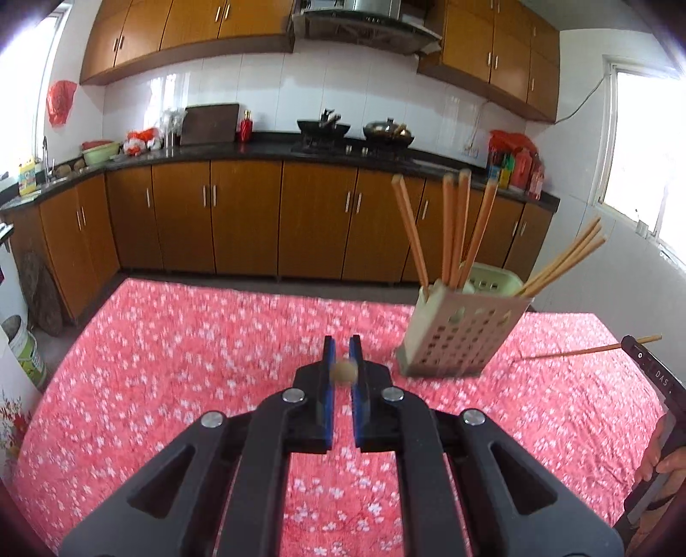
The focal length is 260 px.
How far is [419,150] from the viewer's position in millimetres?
1719

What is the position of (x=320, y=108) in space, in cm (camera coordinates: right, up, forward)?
(-14.8, 115.1, 149.9)

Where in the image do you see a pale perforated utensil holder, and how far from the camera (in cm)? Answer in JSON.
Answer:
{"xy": [461, 332], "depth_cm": 27.4}

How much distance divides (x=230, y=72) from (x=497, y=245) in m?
2.190

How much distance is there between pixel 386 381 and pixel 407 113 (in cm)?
197.0

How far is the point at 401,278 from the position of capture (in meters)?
1.628

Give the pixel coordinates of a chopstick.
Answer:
(345, 372)

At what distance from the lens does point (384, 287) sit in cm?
164.7

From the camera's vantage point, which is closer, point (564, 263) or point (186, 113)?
point (564, 263)

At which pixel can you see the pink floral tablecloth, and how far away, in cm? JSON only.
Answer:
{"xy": [193, 343], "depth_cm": 30.2}

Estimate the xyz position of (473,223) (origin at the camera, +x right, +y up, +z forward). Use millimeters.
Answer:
(815, 347, 1468)

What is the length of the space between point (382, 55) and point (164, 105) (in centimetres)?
160.3

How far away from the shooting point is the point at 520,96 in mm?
1180

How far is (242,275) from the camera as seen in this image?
1549 mm

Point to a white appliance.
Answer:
(8, 289)

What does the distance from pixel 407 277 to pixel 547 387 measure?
4.409 ft

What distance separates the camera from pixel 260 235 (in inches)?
53.47

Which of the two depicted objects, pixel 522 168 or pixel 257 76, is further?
pixel 522 168

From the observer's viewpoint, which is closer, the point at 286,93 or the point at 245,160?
the point at 245,160

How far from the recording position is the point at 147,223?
3.953 ft

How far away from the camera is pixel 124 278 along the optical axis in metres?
1.278
